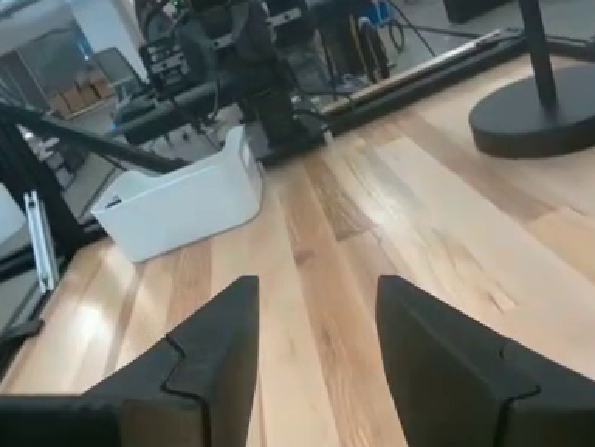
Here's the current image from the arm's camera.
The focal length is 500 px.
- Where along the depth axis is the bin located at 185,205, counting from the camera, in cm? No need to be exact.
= 58
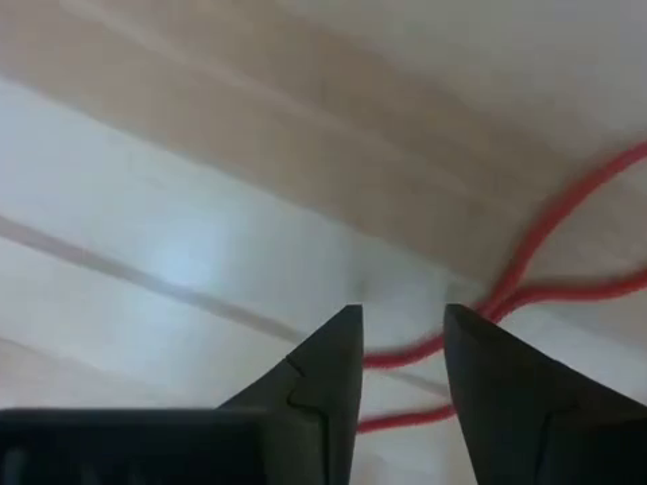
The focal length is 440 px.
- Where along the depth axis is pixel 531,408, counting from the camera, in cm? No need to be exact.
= 6
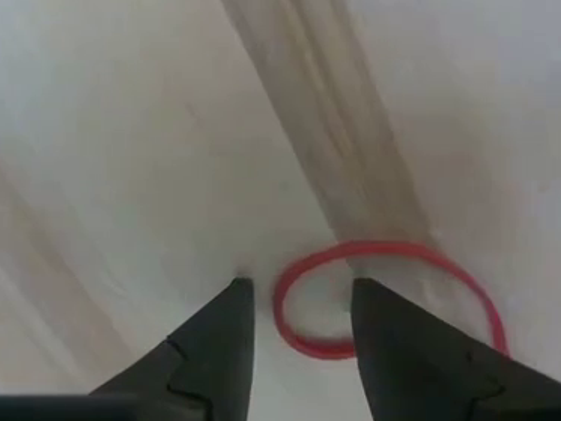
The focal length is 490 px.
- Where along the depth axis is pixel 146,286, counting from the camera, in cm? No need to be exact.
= 11
